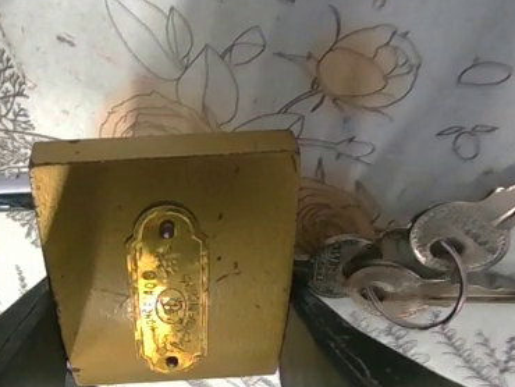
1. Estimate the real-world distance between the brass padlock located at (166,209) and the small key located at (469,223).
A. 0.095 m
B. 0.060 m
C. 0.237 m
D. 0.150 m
B.
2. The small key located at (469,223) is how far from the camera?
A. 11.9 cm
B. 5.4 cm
A.
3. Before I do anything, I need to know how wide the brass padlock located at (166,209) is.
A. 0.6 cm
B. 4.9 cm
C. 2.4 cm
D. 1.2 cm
B.
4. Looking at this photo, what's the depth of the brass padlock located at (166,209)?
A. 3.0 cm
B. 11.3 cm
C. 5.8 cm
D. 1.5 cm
B.
